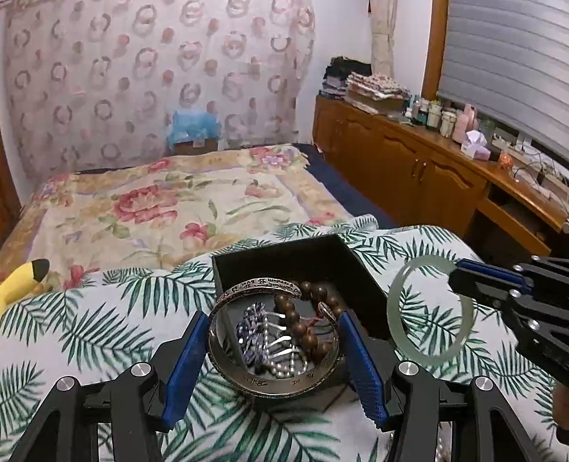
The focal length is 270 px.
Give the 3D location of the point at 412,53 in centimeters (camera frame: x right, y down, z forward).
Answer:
(92.9, -129.3, 150.1)

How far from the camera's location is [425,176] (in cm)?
127.0

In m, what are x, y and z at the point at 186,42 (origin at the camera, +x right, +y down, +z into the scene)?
(-0.645, -1.288, 1.440)

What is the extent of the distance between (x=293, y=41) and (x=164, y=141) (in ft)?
3.966

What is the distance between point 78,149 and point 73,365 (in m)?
1.950

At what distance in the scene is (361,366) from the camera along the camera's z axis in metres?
0.083

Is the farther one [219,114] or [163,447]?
[219,114]

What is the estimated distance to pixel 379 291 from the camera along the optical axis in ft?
0.724

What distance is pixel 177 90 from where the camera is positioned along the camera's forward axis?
162.1cm

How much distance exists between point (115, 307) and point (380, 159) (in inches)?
64.04

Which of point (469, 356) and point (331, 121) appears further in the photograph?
point (331, 121)

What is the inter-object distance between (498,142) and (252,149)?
1417mm

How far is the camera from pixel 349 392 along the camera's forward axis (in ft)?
0.644

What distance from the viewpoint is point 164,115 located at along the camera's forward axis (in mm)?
1672

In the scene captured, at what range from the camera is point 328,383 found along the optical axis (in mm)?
187

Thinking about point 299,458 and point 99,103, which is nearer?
point 299,458

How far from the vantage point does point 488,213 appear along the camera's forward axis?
968mm
